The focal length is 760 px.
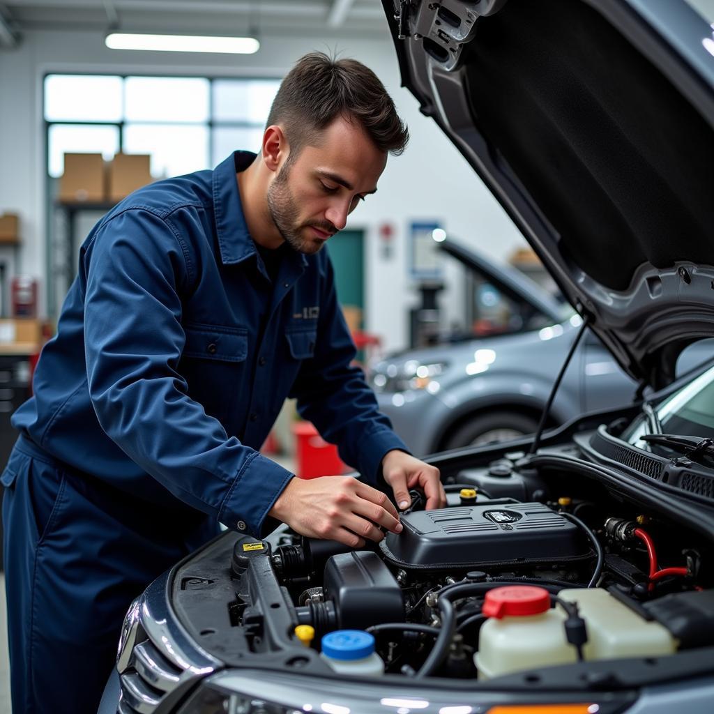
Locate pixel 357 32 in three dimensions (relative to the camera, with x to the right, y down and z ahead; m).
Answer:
(0.00, -4.11, 9.66)

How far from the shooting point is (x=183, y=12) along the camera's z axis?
9.29 meters

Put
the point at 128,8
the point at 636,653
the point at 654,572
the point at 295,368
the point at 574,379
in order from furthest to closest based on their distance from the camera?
the point at 128,8 → the point at 574,379 → the point at 295,368 → the point at 654,572 → the point at 636,653

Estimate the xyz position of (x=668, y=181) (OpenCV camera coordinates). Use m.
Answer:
(0.51, -0.29, 1.26)

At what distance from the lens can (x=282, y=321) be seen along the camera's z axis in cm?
169

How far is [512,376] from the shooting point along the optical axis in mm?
4137

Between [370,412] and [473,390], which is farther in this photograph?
[473,390]

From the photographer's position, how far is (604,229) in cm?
159

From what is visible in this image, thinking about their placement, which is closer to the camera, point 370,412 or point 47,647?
point 47,647

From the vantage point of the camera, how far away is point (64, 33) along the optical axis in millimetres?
9289

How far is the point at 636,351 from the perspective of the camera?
6.03ft

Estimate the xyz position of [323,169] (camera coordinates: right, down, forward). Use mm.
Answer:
(-62, -350, 1422)

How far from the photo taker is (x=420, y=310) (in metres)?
7.63

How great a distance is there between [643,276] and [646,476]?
49 cm

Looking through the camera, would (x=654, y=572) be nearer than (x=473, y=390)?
Yes

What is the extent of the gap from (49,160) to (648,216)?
9359 millimetres

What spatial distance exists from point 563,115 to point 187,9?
29.0ft

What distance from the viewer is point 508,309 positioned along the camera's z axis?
9383mm

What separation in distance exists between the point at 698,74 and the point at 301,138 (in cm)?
74

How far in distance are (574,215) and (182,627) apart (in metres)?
1.14

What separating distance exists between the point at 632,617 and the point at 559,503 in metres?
0.61

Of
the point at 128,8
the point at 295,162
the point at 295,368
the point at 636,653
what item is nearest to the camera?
the point at 636,653

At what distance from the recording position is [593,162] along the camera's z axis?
4.66 feet
